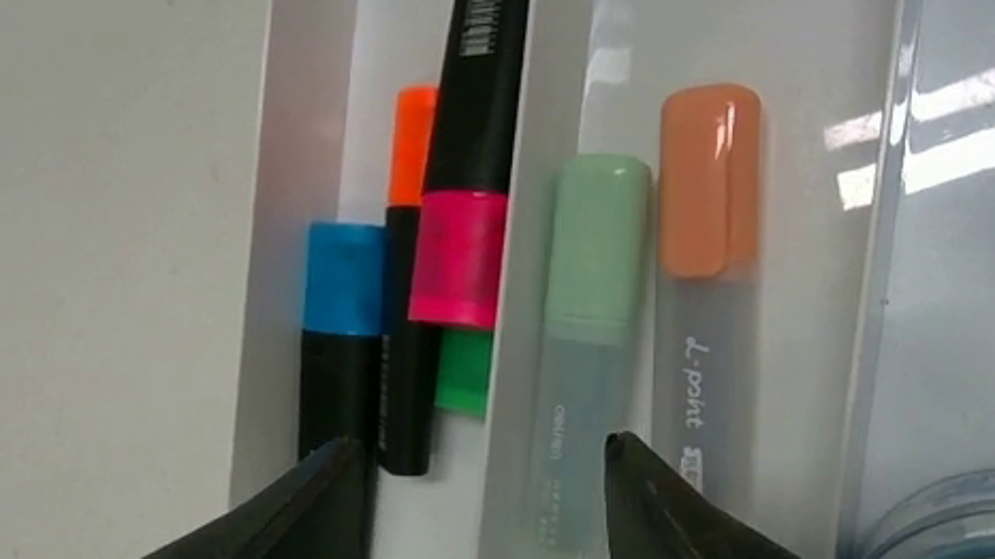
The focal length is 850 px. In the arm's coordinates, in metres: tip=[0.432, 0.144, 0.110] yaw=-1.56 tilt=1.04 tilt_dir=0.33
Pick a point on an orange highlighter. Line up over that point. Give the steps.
Orange highlighter: pixel (712, 124)
Where the gripper would land: (636, 441)
Offset right in the picture ~ 0.028 m
Offset up in the picture ~ 0.072 m
Picture right, in the arm's axes = (cos(yaw), sin(yaw)) = (cos(-1.56), sin(-1.56)) = (0.011, -1.000)
Picture up, in the arm's axes = (-sin(yaw), cos(yaw)) = (1.000, 0.011)
Move = offset right * picture right + offset up * picture up = 0.028 * (0.011, -1.000) + 0.072 * (1.000, 0.011) = (0.072, -0.027) m
New position = tip + move = (0.432, 0.144) + (0.072, -0.027) = (0.504, 0.117) m
Distance to move = sqrt(0.072**2 + (-0.027)**2) = 0.077 m
Lined up to begin with (within 0.02 m)? 0.077 >= 0.02, so no
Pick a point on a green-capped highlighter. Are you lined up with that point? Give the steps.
Green-capped highlighter: pixel (603, 188)
Where the gripper would land: (636, 441)
Offset right in the picture ~ 0.002 m
Offset up in the picture ~ 0.061 m
Picture right, in the arm's axes = (cos(yaw), sin(yaw)) = (cos(-1.56), sin(-1.56)) = (0.011, -1.000)
Picture up, in the arm's axes = (-sin(yaw), cos(yaw)) = (1.000, 0.011)
Move = offset right * picture right + offset up * picture up = 0.002 * (0.011, -1.000) + 0.061 * (1.000, 0.011) = (0.061, -0.001) m
New position = tip + move = (0.432, 0.144) + (0.061, -0.001) = (0.493, 0.143) m
Distance to move = sqrt(0.061**2 + (-0.001)**2) = 0.061 m
Lined up (within 0.02 m)? 0.061 >= 0.02, so no
